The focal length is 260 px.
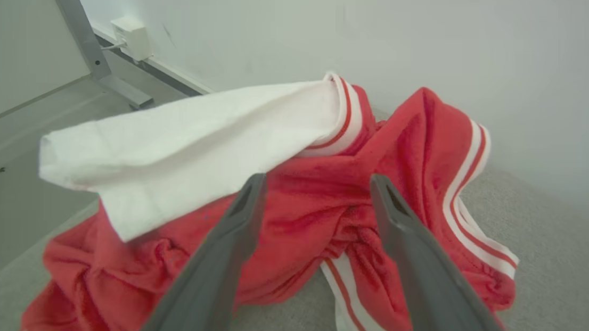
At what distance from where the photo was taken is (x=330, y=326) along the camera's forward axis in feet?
0.412

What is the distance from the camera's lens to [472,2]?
0.297m

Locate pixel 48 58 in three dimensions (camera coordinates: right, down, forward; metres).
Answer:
(-0.577, -0.252, 0.609)

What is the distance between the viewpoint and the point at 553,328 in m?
0.131

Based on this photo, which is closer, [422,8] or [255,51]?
[422,8]

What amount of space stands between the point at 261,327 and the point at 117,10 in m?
0.842

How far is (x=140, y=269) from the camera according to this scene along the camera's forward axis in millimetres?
119

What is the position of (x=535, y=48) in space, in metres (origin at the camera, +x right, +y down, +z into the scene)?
(0.291, -0.143, 0.285)

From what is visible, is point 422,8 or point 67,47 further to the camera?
point 67,47

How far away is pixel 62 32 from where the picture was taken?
1.979ft

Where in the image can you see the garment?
(420, 131)

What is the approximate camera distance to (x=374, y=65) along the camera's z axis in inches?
15.81

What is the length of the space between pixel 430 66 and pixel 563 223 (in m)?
0.256

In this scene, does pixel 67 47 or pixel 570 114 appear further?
pixel 67 47

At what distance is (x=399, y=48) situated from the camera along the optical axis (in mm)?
370

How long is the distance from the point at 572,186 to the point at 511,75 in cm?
19.5

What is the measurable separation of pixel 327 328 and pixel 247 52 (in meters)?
0.513

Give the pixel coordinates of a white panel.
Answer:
(181, 136)

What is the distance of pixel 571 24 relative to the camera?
256 millimetres
